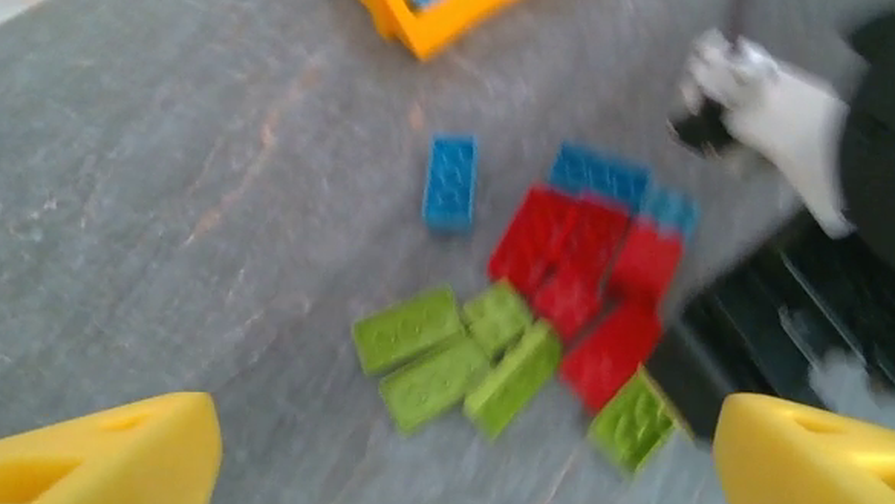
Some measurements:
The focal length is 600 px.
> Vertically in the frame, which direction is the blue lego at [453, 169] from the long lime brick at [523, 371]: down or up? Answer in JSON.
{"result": "up"}
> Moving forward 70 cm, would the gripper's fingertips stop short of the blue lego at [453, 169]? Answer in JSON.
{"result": false}
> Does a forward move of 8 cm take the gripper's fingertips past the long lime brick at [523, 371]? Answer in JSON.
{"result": false}
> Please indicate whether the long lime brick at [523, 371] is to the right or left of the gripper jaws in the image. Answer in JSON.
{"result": "right"}
